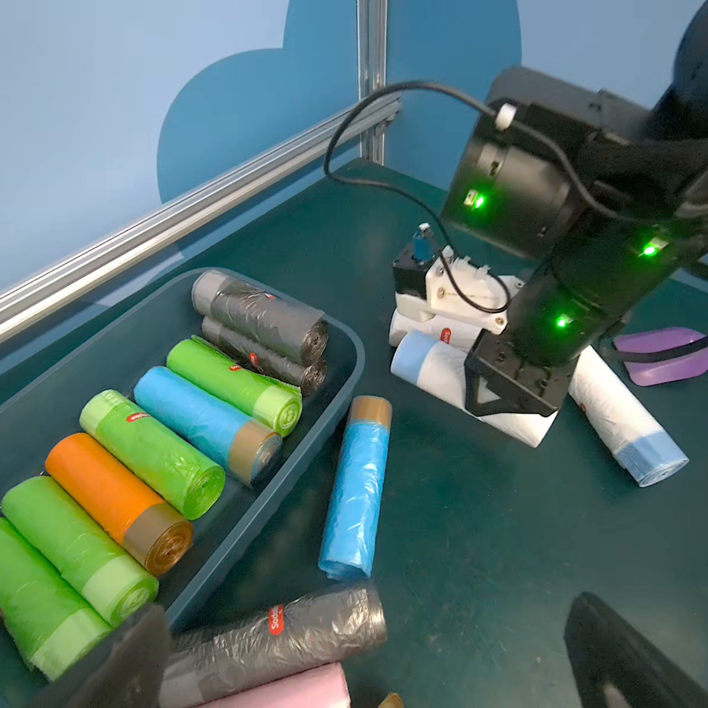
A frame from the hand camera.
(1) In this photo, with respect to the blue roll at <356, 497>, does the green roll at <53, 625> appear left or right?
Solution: left
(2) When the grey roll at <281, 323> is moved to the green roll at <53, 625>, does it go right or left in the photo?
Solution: left
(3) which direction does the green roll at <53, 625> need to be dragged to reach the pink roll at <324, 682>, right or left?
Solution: right
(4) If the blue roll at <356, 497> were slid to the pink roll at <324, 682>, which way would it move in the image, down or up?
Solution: down
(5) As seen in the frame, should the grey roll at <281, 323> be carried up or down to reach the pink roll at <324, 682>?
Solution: down
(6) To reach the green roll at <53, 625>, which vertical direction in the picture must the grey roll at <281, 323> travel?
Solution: down
